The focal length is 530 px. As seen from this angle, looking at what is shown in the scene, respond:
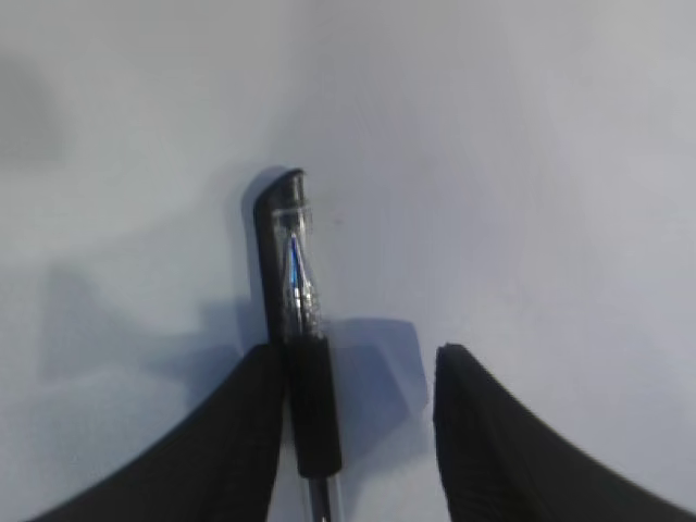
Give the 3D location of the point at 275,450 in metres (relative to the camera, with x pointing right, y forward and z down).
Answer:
(-0.015, 0.111, 0.043)

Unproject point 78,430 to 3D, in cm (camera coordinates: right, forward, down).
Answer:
(-5.6, 11.2, 3.9)

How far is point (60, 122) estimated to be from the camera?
0.112 meters

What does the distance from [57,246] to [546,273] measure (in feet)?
0.367

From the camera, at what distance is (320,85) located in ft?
0.401

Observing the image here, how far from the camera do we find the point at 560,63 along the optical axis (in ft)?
0.440

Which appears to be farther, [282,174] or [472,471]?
[282,174]

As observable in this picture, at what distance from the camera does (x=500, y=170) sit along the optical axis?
0.430 feet

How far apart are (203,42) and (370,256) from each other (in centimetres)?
6.0

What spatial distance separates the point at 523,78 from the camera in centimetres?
13.2

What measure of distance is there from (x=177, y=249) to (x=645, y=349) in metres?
0.119

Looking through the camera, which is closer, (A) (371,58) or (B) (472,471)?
(B) (472,471)

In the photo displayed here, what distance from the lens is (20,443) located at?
0.110m

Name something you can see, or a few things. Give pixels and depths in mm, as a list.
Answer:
- pen (299, 327): 118 mm

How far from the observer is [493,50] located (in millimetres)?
131

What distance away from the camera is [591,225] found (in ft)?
0.446

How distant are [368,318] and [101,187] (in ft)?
0.212

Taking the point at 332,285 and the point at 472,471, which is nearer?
the point at 472,471
